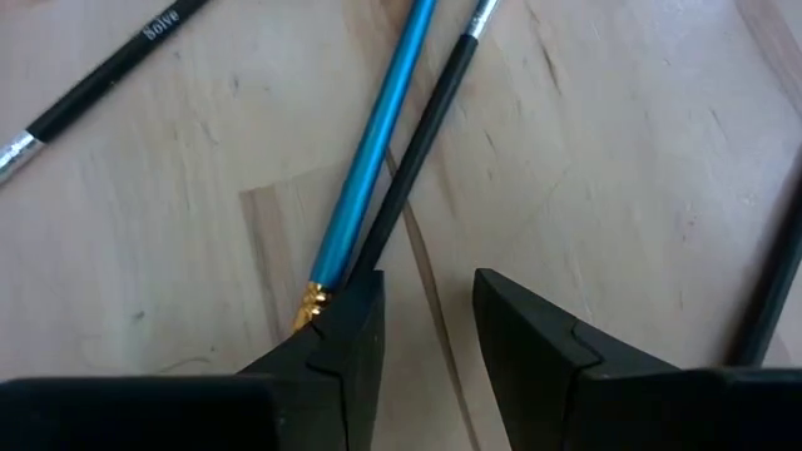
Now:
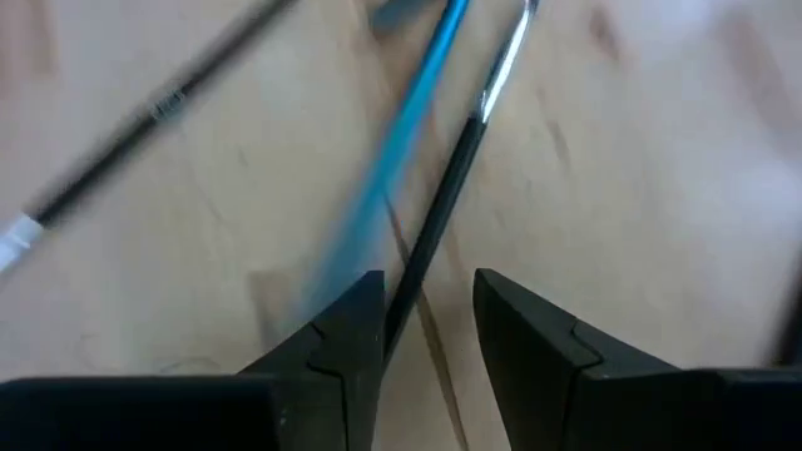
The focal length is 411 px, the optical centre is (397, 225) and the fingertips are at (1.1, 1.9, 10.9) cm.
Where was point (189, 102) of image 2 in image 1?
[184, 22]
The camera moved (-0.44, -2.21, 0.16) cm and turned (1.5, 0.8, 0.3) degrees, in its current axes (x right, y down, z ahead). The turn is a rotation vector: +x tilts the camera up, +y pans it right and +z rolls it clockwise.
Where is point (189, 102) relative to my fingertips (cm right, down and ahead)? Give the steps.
Same point in image 1: (184, 22)
Lens distortion: small
Corrected for the turn = (184, 22) rotated by (-1.5, -0.8, -0.3) degrees = (178, 35)
Parallax in y = 35 - 102 = -67 px
Pixels from centre = 35 - 225 = -190 px
Depth = (focal length · move down - pixels from centre · move ahead) / parallax = (411 · (-2.21) - (-190) · 0.16) / (-67) = (-908.31 - (-30.4)) / (-67) = -877.91 / (-67) = 13.1 cm
Right of the camera = (x - centre x) · depth / focal length = (189 - 397) · 13.1 / 411 = -6.6 cm
Down from the camera = (y - centre y) · depth / focal length = (102 - 225) · 13.1 / 411 = -3.9 cm
From the fingertips = (right, down, depth) - fingertips = (-6.6, -3.9, 13.1) - (1.1, 1.9, 10.9) = (-7.7, -5.8, 2.2) cm
Would closing now pinch that exact spot? no
